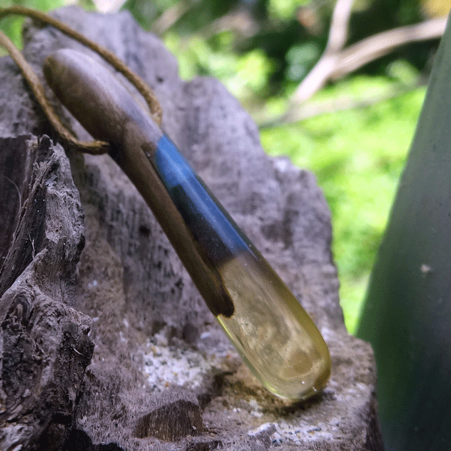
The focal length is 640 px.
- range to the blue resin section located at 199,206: 3 in.
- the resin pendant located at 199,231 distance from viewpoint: 3 in.
